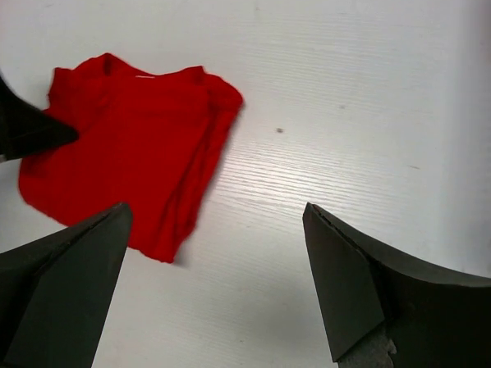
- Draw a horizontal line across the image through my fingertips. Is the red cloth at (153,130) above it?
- yes
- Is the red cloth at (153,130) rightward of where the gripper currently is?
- no
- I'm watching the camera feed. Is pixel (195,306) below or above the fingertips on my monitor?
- below
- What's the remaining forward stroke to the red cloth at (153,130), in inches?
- approx. 7.8 inches
